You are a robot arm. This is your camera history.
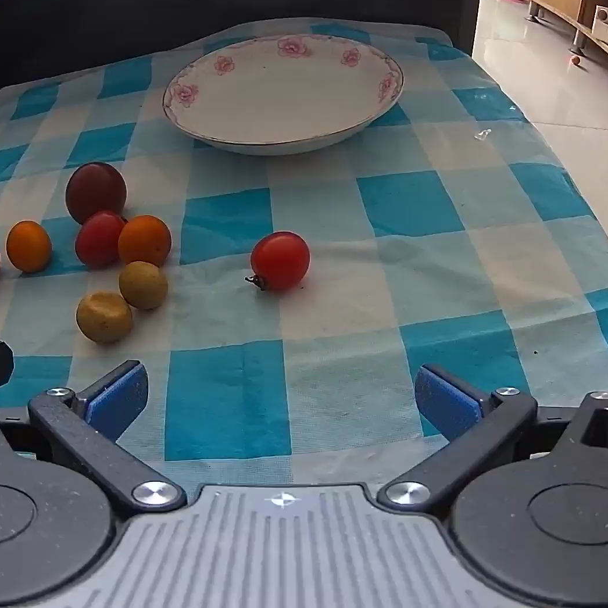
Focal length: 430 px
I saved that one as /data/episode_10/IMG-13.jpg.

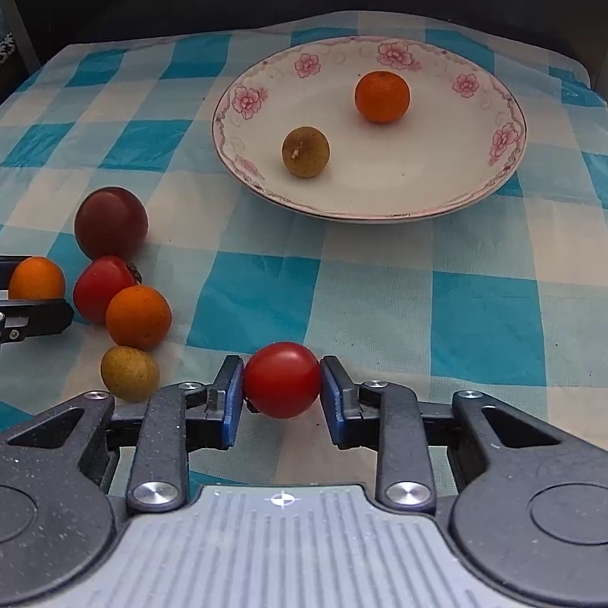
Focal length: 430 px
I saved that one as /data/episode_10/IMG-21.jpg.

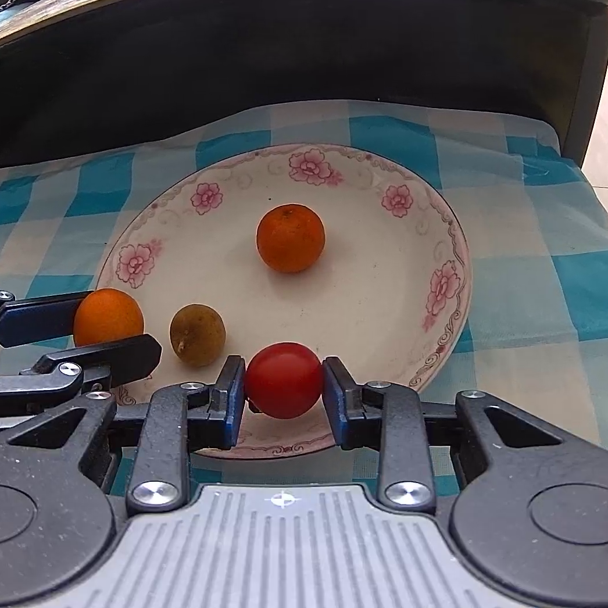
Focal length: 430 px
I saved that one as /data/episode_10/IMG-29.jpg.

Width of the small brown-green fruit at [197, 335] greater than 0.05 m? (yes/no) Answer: no
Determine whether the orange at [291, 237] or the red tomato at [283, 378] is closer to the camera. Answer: red tomato
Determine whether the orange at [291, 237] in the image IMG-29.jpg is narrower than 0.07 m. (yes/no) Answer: yes
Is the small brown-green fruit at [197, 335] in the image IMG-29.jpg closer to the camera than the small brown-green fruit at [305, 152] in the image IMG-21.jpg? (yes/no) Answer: yes
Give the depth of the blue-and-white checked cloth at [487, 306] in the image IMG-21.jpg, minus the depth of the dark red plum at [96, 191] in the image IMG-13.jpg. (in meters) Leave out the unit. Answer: -0.059
